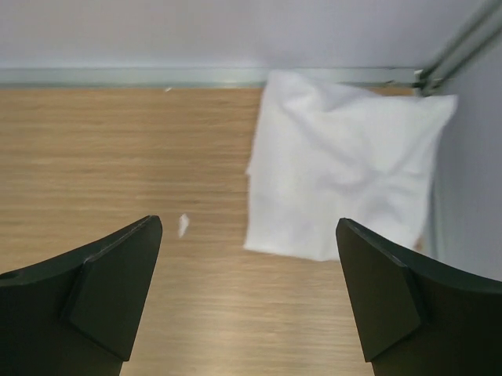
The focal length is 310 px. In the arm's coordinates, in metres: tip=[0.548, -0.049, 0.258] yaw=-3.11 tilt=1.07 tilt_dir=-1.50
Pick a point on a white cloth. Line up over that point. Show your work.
White cloth: pixel (340, 150)
Going straight down, the gripper lands at: (261, 238)
Error right in the image ≈ 0.099 m
Error up in the image ≈ 0.108 m
Image right, in the arm's axes = (cos(yaw), sin(yaw)) = (cos(-3.11), sin(-3.11)) = (-1.000, -0.032)
Image up, in the arm's axes = (-sin(yaw), cos(yaw)) = (0.032, -1.000)
Move = error right · image right + error up · image up = 0.099 · (-1.000, -0.032) + 0.108 · (0.032, -1.000) = (-0.096, -0.111) m
Target = tip + move = (0.548, -0.049) + (-0.096, -0.111) = (0.452, -0.160) m
Length of the move = √((-0.096)² + (-0.111)²) = 0.147 m
Lined up already (within 0.02 m)? 0.147 ≥ 0.02, so no
